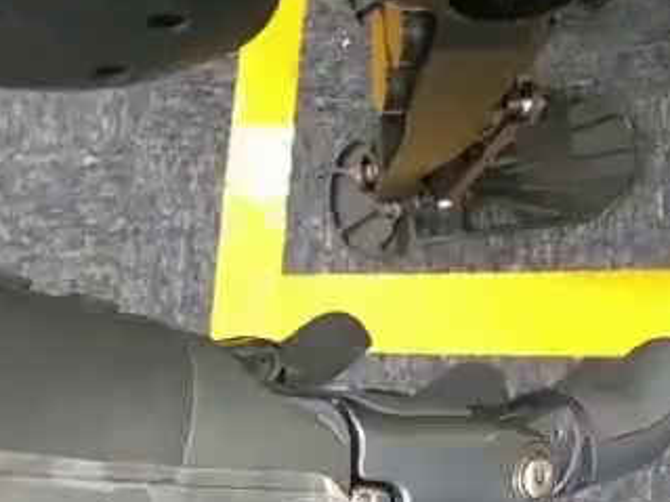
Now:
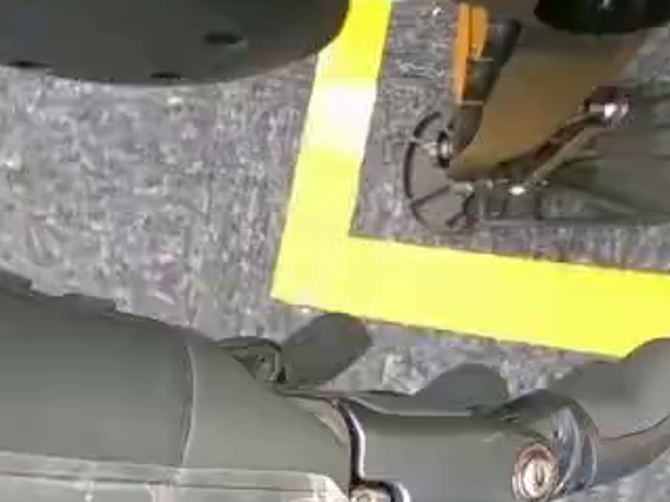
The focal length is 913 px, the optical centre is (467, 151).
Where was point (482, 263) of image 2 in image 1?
[417, 282]
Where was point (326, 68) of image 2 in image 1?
[243, 110]
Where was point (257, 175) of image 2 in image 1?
[183, 224]
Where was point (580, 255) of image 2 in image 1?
[512, 262]
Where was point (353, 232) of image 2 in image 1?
[286, 268]
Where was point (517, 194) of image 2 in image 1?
[445, 208]
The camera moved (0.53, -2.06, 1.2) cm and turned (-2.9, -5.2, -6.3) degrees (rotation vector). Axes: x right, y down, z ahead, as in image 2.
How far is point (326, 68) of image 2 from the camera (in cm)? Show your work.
In image 1: (243, 110)
Lens distortion: small
Corrected for the turn = (243, 110) rotated by (2.9, 5.2, 6.3) degrees = (337, 45)
Shift in y = 45 - 68 = -23 px
Pixels from centre = 45 - 151 = -106 px
Depth = (focal length · move down - pixels from centre · move ahead) / shift = (913 · (-2.06) - (-106) · 1.2) / (-23) = (-1880.78 - (-127.2)) / (-23) = -1753.58 / (-23) = 76.2 cm
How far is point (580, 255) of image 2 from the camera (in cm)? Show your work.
In image 1: (512, 262)
Lens distortion: small
Corrected for the turn = (512, 262) rotated by (2.9, 5.2, 6.3) degrees = (585, 225)
Shift in y = 225 - 255 = -30 px
Pixels from centre = 225 - 151 = 74 px
Depth = (focal length · move down - pixels from centre · move ahead) / shift = (913 · (-2.06) - 74 · 1.2) / (-30) = (-1880.78 - 88.8) / (-30) = -1969.58 / (-30) = 65.7 cm
